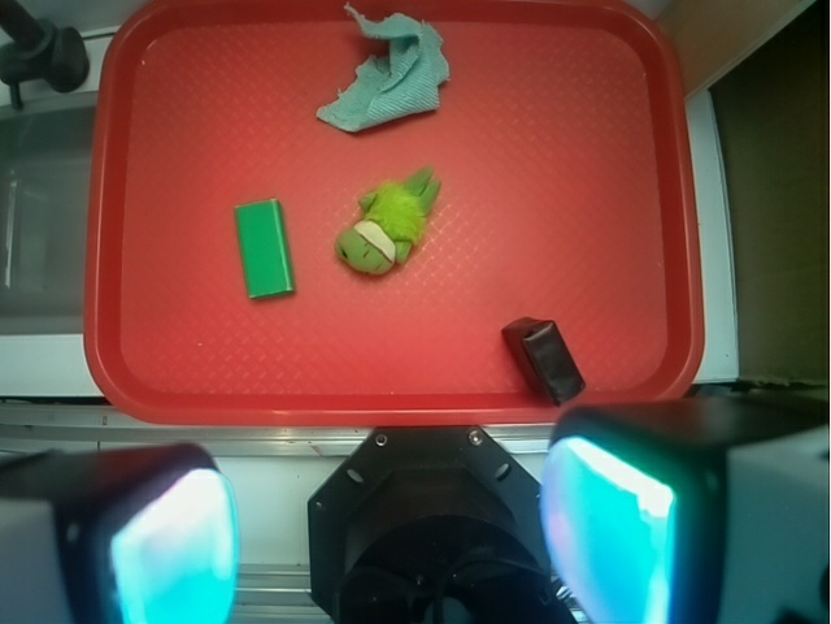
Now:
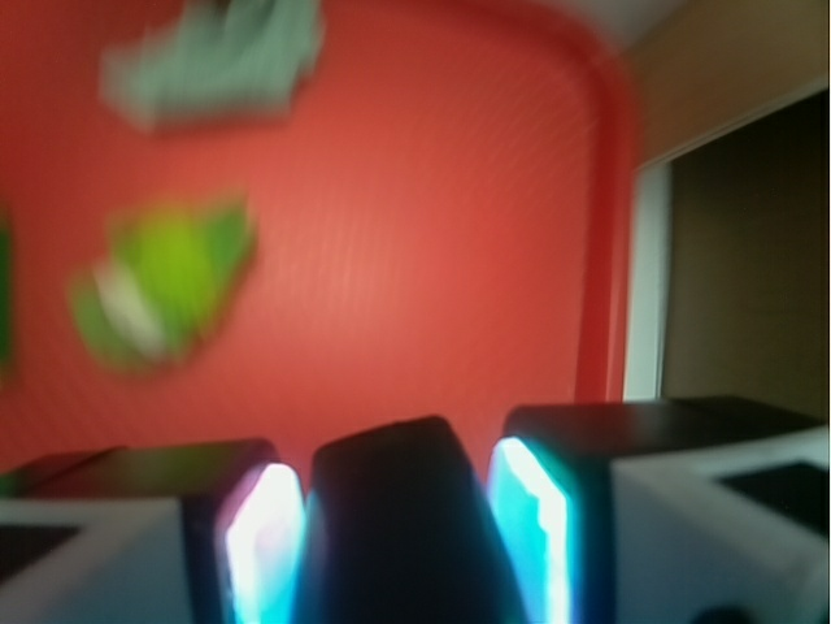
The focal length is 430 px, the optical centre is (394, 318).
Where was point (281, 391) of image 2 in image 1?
[463, 290]
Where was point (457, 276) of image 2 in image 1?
[566, 198]
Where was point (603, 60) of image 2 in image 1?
[645, 25]
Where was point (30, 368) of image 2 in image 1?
[312, 296]
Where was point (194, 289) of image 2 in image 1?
[408, 229]
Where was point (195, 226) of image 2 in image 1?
[401, 193]
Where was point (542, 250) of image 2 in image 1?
[624, 170]
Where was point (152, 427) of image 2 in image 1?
[390, 321]
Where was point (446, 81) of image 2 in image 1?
[534, 67]
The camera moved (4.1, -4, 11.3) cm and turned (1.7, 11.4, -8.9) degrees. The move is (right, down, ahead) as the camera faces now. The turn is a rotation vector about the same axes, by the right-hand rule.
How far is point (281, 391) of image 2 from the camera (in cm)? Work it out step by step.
Same point in image 1: (463, 290)
Lens distortion: small
Corrected for the turn = (463, 290) rotated by (-1.7, -11.4, 8.9) degrees = (380, 307)
Disparity in x = 380 - 281 = 99 px
Pixels from centre = 380 - 394 = -14 px
Depth = (focal length * move right - pixels from centre * move ahead) / disparity = (430 * 4.1 - (-14) * 11.3) / 99 = (1763 - (-158.2)) / 99 = 1921.2 / 99 = 19.4 cm
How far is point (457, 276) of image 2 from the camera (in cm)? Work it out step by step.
Same point in image 1: (566, 198)
Lens distortion: small
Corrected for the turn = (566, 198) rotated by (-1.7, -11.4, 8.9) degrees = (487, 238)
Disparity in y = 238 - 276 = -38 px
Pixels from centre = 238 - 318 = -80 px
Depth = (focal length * move down - pixels from centre * move ahead) / disparity = (430 * (-4) - (-80) * 11.3) / (-38) = (-1720 - (-904)) / (-38) = -816 / (-38) = 21.5 cm
